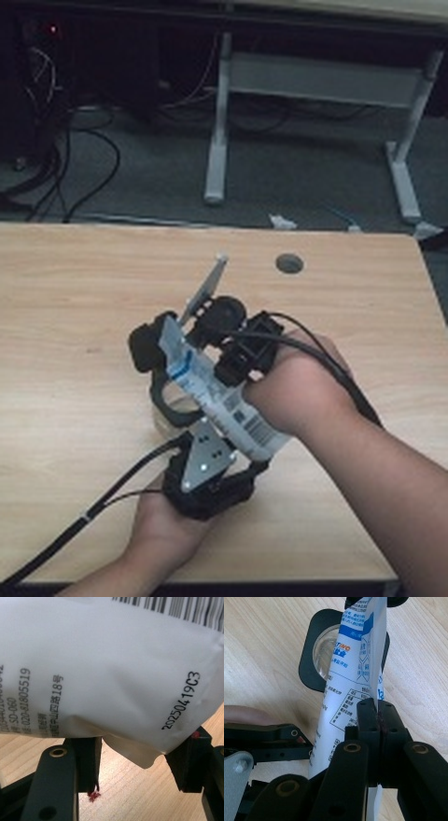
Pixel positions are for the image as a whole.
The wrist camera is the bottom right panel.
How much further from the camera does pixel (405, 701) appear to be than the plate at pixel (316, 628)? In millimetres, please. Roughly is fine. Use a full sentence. The extra depth of pixel (405, 701) over the plate at pixel (316, 628) is 88 mm.
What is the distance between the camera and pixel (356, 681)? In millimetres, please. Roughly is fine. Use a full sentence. From the look of it, pixel (356, 681) is 132 mm from the camera.
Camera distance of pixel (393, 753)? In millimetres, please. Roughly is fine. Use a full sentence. The camera depth at pixel (393, 753) is 79 mm.
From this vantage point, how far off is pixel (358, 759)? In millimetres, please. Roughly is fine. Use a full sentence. From where the picture was taken, pixel (358, 759) is about 66 mm away.
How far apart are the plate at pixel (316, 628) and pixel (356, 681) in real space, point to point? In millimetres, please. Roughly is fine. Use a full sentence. Measured point to point, the plate at pixel (316, 628) and pixel (356, 681) are 75 mm apart.
